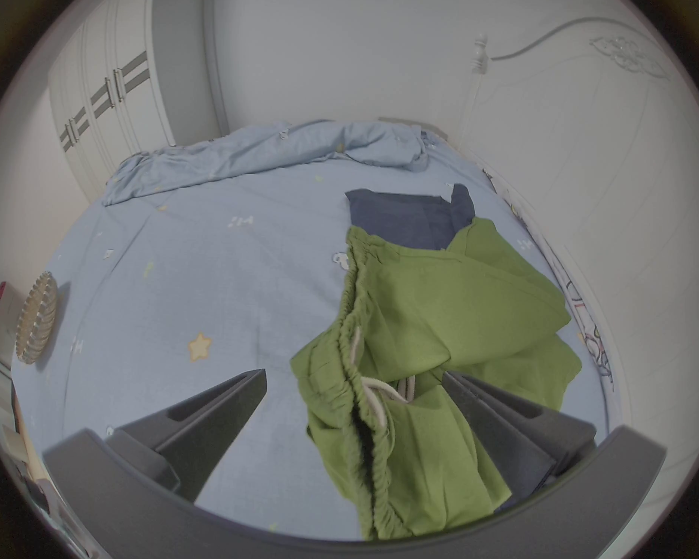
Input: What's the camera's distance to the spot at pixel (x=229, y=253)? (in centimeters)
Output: around 28.2 cm
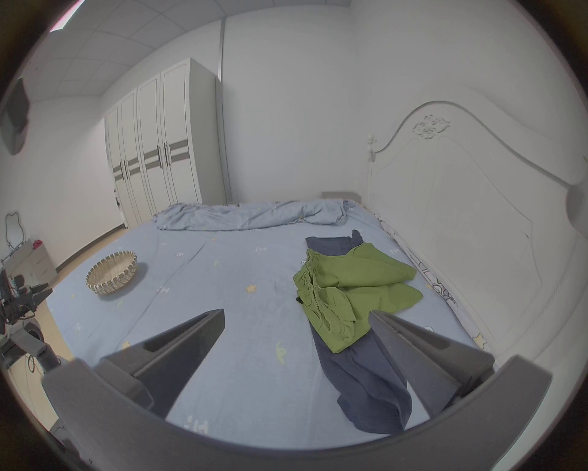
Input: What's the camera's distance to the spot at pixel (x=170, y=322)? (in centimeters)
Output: around 33.7 cm
